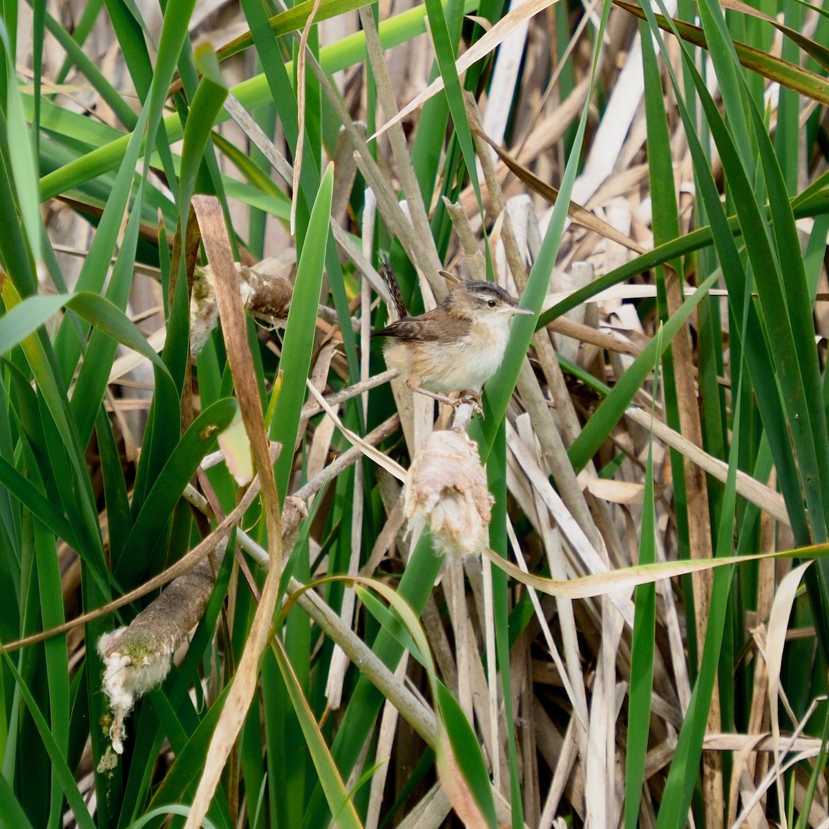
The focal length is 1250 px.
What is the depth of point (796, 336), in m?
0.590
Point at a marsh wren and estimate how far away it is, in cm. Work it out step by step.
Pixel: (451, 338)
Edge pixels: (388, 365), (527, 308)
Size in pixels = sqrt((527 - 388)^2 + (365 - 308)^2) = 150 px
Physical size ≈ 9.8 cm
Depth = focal length * physical size / size in pixels = 1250 * 9.8 / 150 = 81.7 cm
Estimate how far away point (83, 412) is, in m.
0.563
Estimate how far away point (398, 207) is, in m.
0.676
